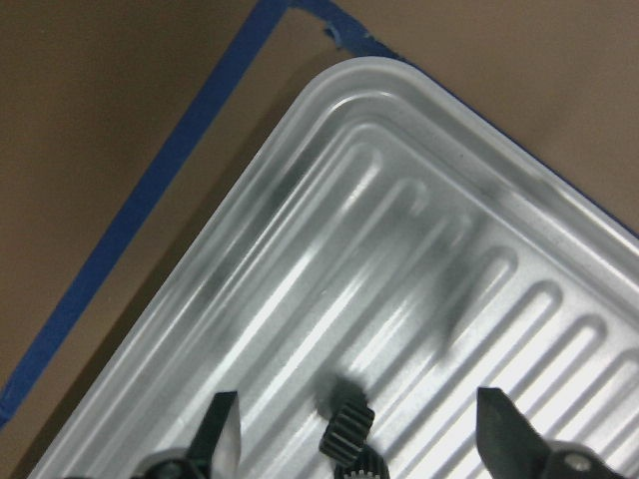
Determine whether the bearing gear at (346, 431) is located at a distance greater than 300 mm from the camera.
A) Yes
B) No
B
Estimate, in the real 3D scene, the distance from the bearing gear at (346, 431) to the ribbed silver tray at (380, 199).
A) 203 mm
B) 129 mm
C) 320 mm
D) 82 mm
D
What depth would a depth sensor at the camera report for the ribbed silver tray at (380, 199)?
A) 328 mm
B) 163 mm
B
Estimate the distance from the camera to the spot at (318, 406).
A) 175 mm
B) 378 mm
A
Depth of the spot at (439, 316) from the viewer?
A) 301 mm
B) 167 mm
B
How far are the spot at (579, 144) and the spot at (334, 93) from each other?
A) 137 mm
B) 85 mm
B
